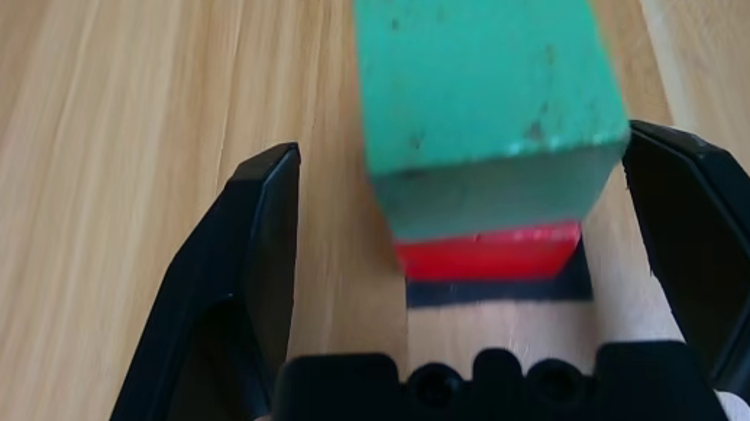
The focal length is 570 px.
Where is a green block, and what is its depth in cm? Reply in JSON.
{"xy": [484, 77], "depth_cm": 9.0}
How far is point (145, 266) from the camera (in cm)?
16.6
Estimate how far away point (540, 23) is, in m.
0.094
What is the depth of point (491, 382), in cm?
6.1
